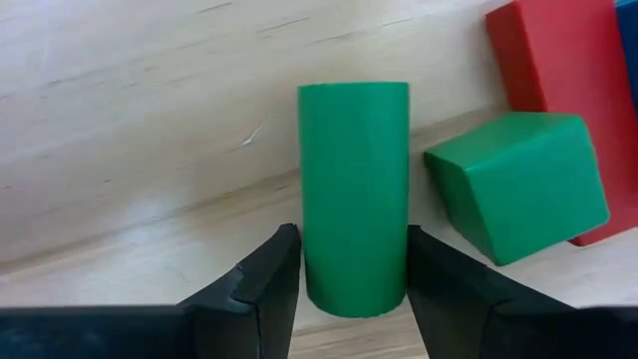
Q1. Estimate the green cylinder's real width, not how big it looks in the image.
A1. about 2.8 cm

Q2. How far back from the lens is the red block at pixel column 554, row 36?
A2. about 8.1 cm

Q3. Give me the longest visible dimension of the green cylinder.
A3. about 6.1 cm

